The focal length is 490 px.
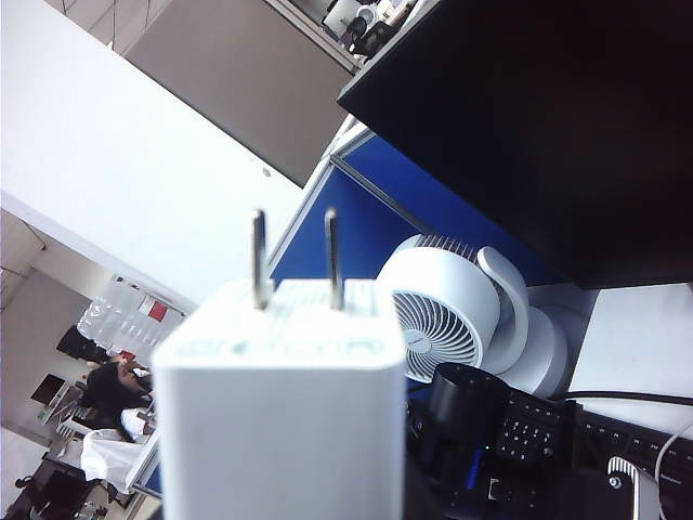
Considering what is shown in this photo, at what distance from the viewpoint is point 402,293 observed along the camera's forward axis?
27.36 inches

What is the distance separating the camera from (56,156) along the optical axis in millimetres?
1677

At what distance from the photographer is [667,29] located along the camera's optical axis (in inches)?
10.67

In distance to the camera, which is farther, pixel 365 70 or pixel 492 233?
pixel 492 233

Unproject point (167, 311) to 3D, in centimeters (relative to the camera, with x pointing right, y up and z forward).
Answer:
(-76.0, -21.8, 202.6)

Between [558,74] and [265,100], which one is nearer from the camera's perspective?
[558,74]

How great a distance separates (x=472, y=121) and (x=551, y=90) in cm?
7.3

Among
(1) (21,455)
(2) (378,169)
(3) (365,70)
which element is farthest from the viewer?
(1) (21,455)

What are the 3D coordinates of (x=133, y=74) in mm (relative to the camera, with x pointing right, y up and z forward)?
(-792, 667, 1792)

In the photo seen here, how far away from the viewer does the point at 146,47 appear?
181.3 centimetres

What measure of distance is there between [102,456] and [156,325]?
885 millimetres

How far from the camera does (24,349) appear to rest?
4.264 m

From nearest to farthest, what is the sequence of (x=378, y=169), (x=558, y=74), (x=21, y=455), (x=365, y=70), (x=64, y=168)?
(x=558, y=74) → (x=365, y=70) → (x=378, y=169) → (x=64, y=168) → (x=21, y=455)

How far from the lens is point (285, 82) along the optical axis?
6.568 feet

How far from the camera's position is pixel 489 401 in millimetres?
371

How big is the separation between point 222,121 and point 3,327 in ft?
11.683

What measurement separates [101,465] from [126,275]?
111.6cm

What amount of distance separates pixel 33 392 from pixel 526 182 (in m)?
4.980

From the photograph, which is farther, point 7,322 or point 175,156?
point 7,322

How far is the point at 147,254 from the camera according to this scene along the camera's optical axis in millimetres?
1775

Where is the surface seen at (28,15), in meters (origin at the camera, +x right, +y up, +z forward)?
(-1.105, 0.828, 1.672)

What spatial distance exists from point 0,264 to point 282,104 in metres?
3.373

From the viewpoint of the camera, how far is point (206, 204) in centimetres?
186.4
